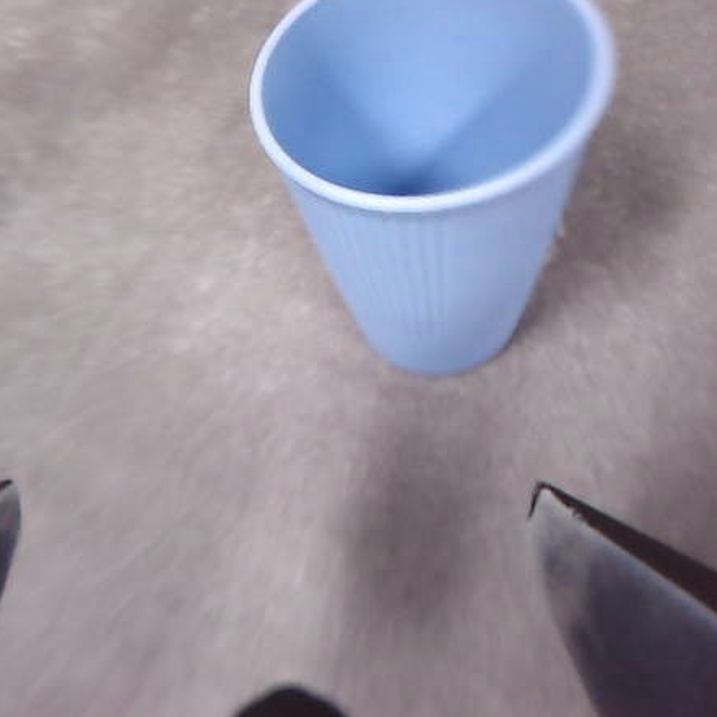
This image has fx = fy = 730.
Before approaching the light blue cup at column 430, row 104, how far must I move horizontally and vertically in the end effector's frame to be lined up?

Right by 0.044 m, up by 0.064 m

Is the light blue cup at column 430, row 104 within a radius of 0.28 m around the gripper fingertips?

Yep

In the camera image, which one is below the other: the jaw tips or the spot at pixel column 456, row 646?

The spot at pixel column 456, row 646

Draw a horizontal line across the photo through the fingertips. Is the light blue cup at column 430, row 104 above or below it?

Above

